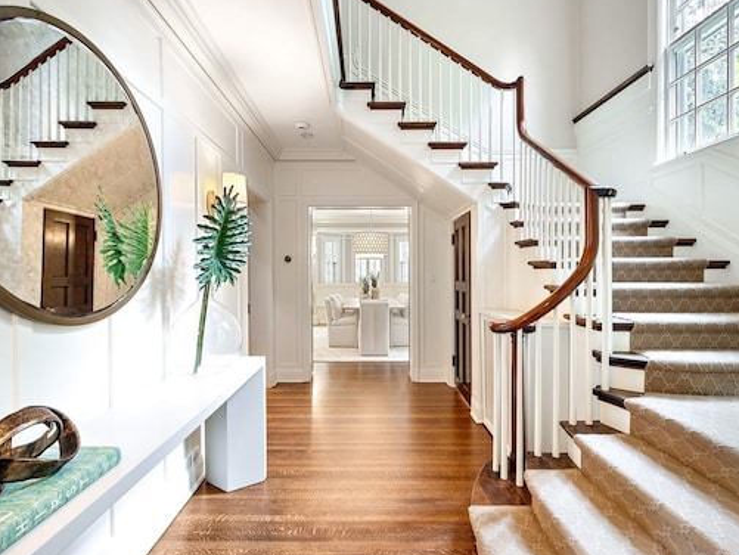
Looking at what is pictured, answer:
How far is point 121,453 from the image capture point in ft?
3.90

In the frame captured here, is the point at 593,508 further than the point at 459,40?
No

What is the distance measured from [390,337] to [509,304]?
3.81 meters

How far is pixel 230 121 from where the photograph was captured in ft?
10.7

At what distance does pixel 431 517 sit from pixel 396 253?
29.6ft

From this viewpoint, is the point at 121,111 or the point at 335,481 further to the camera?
the point at 335,481

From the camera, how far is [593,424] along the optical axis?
87.2 inches

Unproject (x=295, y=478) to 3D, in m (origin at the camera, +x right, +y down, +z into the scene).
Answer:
(-0.49, 1.32, 2.64)

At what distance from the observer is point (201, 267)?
221 cm

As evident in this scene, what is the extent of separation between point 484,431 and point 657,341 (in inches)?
59.6

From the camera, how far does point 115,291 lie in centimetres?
167

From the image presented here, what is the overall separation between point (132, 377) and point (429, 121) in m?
3.11

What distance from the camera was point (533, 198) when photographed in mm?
3278

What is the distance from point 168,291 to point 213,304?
0.93ft

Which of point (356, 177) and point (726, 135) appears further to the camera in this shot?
point (356, 177)

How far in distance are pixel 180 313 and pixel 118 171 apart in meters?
0.90

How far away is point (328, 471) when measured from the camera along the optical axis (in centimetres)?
273

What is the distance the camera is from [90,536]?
1585 mm

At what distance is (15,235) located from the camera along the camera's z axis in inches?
46.9

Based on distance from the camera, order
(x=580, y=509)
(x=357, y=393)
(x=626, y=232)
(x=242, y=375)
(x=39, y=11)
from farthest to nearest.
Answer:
(x=357, y=393) → (x=626, y=232) → (x=242, y=375) → (x=580, y=509) → (x=39, y=11)

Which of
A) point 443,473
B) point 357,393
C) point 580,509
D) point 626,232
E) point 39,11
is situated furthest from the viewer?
point 357,393

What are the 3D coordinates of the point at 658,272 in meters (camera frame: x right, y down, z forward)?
(2.24, -0.04, 3.12)

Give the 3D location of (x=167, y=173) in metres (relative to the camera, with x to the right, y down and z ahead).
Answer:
(-1.11, -0.57, 2.17)
